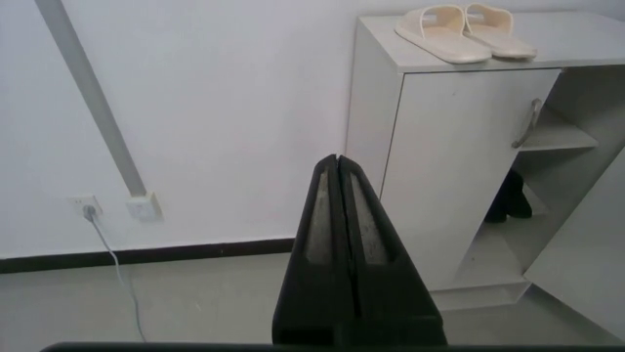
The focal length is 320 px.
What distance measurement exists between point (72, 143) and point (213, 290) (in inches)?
20.89

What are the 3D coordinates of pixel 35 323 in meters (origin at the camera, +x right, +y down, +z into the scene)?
(-0.753, 0.394, 0.860)

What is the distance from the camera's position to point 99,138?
70.6cm

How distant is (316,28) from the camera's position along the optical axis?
0.62 meters

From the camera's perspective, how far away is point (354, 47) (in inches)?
24.64

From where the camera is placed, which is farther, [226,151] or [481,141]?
[226,151]

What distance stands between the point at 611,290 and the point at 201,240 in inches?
40.71

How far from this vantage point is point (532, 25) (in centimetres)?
57.0

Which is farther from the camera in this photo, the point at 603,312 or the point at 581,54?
the point at 603,312

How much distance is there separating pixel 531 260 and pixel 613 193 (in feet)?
0.91

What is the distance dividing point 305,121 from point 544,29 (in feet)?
1.59

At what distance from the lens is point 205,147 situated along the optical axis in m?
0.76

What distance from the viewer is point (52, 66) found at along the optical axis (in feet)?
1.99

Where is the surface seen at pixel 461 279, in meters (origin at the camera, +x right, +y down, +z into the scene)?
(0.409, 0.269, 0.851)

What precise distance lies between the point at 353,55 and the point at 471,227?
0.43 meters

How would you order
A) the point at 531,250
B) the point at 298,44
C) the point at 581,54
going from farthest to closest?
1. the point at 531,250
2. the point at 298,44
3. the point at 581,54

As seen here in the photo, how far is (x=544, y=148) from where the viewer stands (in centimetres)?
62.8

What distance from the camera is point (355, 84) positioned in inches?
25.26

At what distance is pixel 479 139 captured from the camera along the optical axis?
498mm

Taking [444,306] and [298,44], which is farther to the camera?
[444,306]

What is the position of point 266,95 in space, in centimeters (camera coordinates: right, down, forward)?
(-9.6, -18.4, 69.3)

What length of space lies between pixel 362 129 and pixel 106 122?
1.784 feet

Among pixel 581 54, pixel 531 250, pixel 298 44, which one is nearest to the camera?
pixel 581 54
